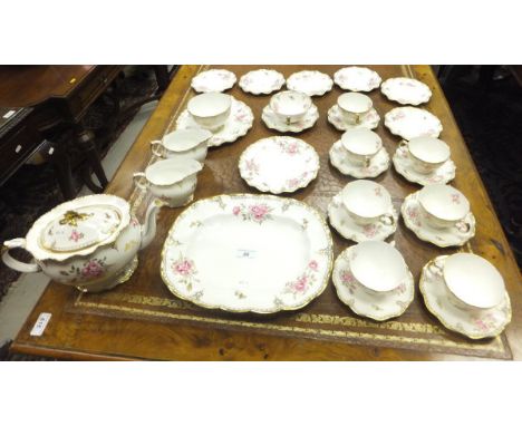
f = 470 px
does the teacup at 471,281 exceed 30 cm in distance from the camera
yes
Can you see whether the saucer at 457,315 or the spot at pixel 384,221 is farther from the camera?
The spot at pixel 384,221 is further.
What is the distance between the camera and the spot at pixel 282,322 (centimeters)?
67.8 cm, roughly.
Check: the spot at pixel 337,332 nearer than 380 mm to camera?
no
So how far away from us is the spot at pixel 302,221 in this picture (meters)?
It's roughly 0.779 m from the lens.
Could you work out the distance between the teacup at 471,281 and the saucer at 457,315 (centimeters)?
approx 5.8 cm
